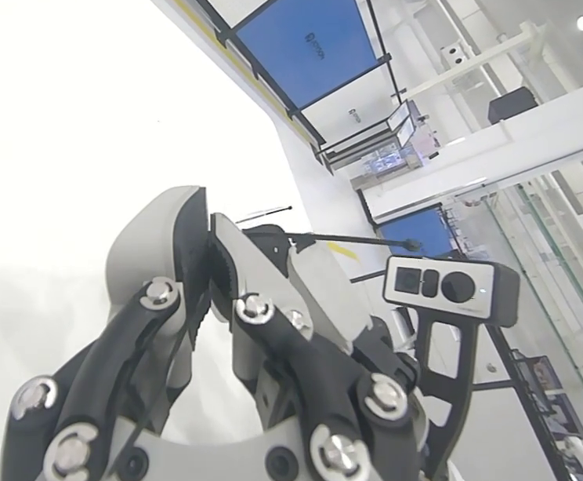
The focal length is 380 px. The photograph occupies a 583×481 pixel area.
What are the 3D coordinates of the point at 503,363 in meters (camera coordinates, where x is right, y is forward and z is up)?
(0.510, 1.049, -0.301)

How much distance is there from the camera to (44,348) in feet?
0.55

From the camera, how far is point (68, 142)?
224mm

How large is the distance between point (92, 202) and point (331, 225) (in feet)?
10.52

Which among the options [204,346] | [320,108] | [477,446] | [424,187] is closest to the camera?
[204,346]

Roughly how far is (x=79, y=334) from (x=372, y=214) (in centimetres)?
461.3

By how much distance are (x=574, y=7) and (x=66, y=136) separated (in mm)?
6029

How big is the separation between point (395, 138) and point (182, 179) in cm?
387.0

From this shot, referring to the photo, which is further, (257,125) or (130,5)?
(257,125)

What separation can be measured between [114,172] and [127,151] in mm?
33

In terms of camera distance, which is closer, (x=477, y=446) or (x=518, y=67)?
(x=477, y=446)

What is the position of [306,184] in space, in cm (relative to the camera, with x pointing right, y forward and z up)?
(12.0, 324.5, 51.7)

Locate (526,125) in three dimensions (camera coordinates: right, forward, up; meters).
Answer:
(2.276, 4.062, 1.182)

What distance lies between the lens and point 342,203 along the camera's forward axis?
13.404 feet

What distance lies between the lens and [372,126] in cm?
377.2

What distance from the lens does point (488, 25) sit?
5403 mm

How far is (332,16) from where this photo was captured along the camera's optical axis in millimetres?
2601

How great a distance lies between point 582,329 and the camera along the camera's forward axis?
16.770ft

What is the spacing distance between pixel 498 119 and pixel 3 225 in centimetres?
500.4

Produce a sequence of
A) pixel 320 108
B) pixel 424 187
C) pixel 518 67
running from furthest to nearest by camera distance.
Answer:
pixel 518 67 → pixel 424 187 → pixel 320 108

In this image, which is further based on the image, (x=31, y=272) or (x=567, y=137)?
(x=567, y=137)

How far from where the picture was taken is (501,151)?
13.596 ft

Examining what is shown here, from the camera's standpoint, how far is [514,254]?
5.37m
